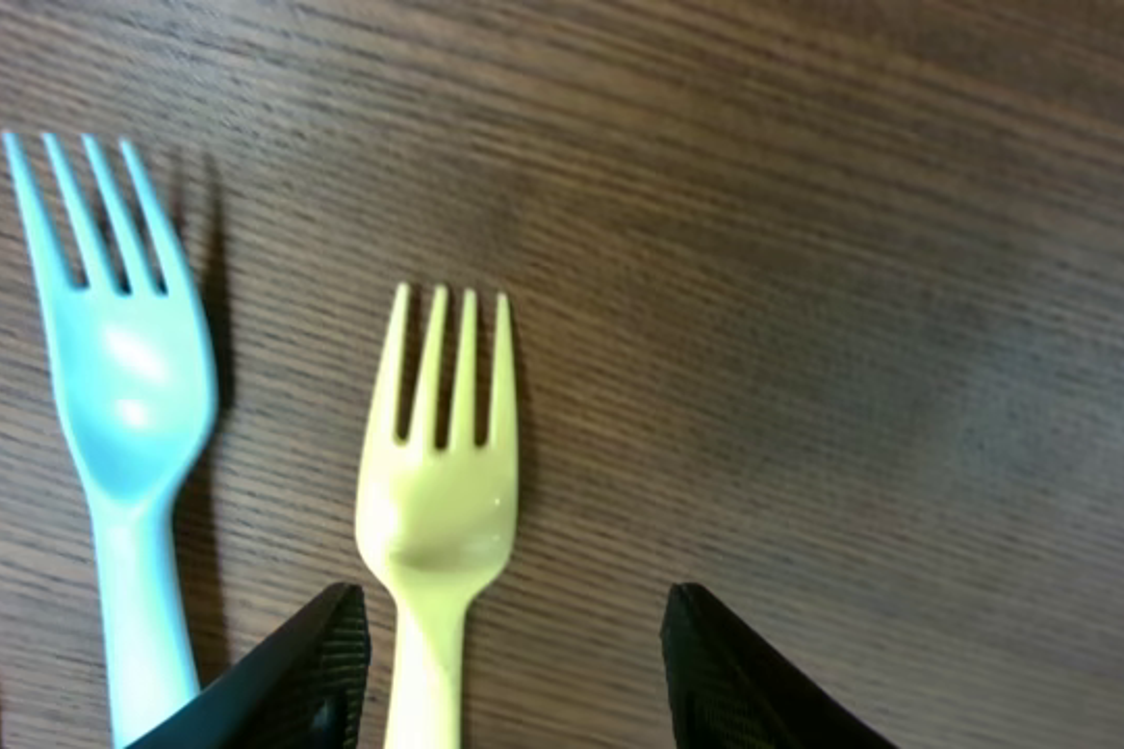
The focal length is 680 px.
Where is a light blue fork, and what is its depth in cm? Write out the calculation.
Pixel: (128, 336)
Endpoints: (67, 439), (214, 412)
Size in the image = √((214 - 67)² + (439 - 412)²) = 149 px
Real size ≈ 2.3 cm
Distance from the camera = focal length × real size / size in the image = 680 × 2.3 / 149 = 10.5 cm
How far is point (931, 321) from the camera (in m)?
0.112
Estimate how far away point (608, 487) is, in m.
0.120
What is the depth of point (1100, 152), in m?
0.104
